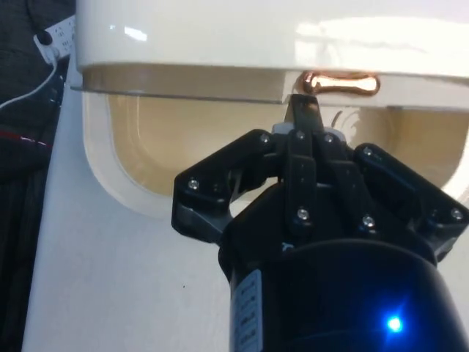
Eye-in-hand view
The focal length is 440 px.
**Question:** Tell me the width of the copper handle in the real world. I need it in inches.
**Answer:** Around 0.5 in.

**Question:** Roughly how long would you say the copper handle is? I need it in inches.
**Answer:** Around 1.8 in.

